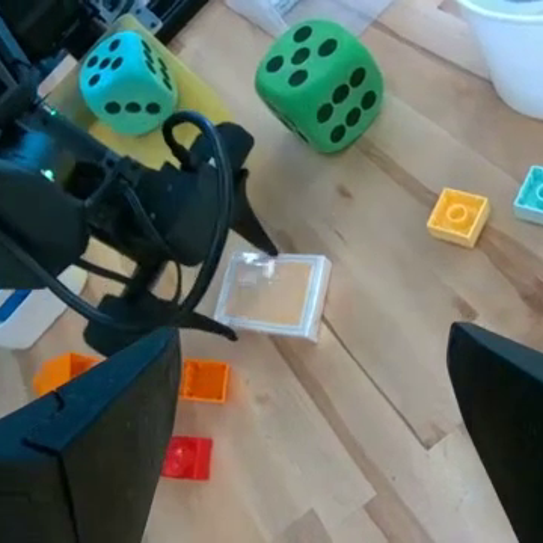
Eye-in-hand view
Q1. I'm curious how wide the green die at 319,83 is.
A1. about 104 mm

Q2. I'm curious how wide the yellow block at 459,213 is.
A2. about 35 mm

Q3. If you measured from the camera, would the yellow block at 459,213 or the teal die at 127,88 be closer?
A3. the yellow block

